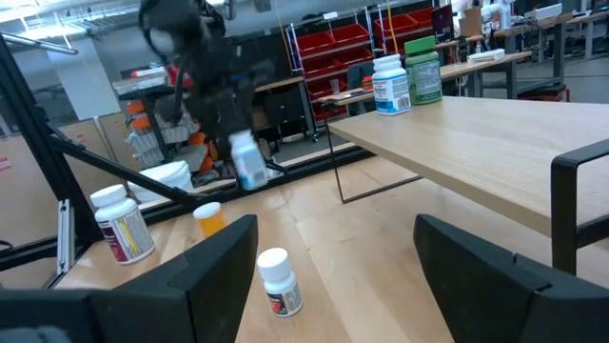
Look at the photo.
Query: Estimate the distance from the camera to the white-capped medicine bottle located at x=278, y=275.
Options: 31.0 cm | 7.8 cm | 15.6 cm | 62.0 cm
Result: 31.0 cm
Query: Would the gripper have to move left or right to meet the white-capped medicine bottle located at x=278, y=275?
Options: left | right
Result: left
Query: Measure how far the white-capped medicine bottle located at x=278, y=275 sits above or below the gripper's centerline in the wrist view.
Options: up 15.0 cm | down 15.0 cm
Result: down 15.0 cm
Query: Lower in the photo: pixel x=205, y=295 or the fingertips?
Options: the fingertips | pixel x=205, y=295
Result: pixel x=205, y=295
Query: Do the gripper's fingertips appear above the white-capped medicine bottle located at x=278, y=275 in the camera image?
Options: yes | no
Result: yes
